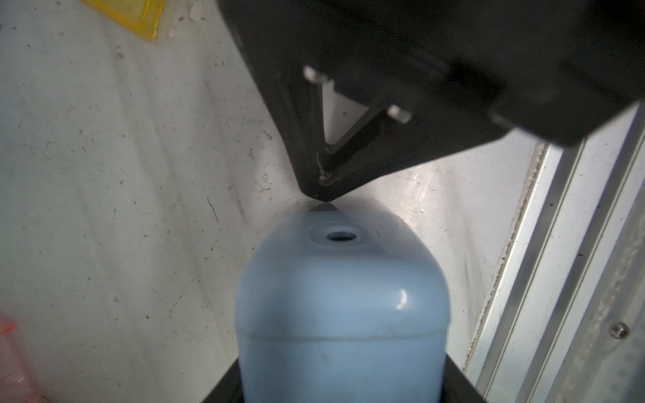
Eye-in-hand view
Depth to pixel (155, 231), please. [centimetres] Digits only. 12.3
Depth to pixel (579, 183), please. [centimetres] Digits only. 12.5
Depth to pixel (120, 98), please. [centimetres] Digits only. 11.1
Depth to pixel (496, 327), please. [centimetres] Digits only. 14.0
